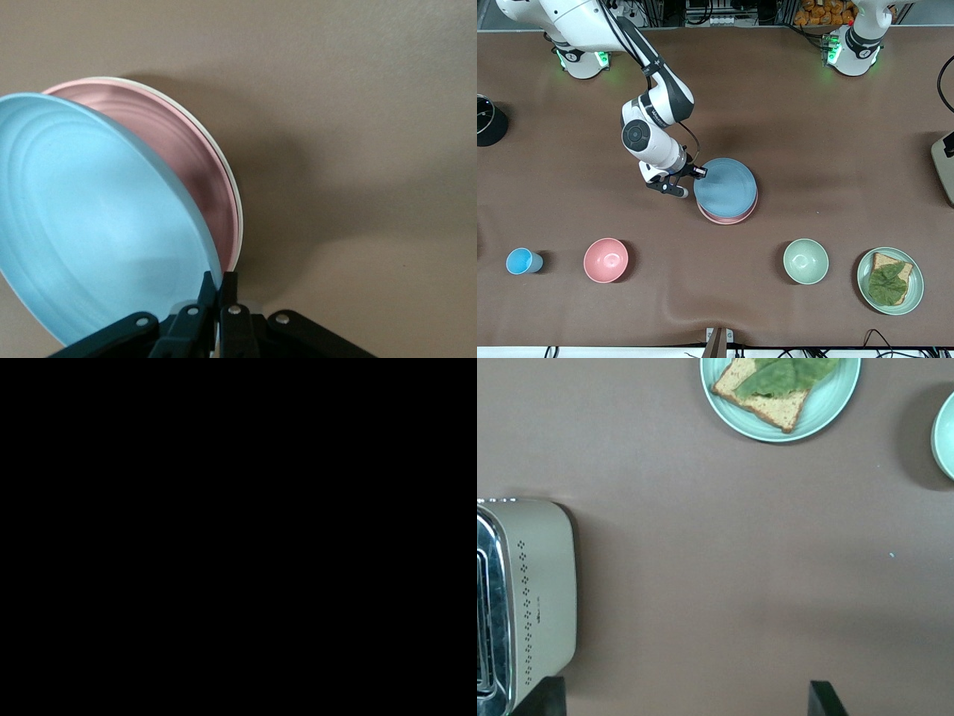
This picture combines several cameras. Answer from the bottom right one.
1. How far are pixel x=522, y=539 and pixel x=705, y=431 from each other (cm)?
26.8
2. What's the spatial distance between pixel x=538, y=579 and pixel x=545, y=644 (cm)?
8.5
3. Which lies at the greater depth: pixel x=750, y=508 or pixel x=542, y=712?
pixel x=750, y=508
4. Please report the distance between the lens and pixel x=606, y=531. Give it in cm.
58.6
5. Does pixel x=522, y=539 fall at a range of less than 100 cm from the camera? Answer yes or no.
yes
6. What's farther from the viewpoint: pixel x=705, y=431 or pixel x=538, y=579?
pixel x=705, y=431
7. Estimate depth: pixel x=545, y=644. Give it in cm.
50.0
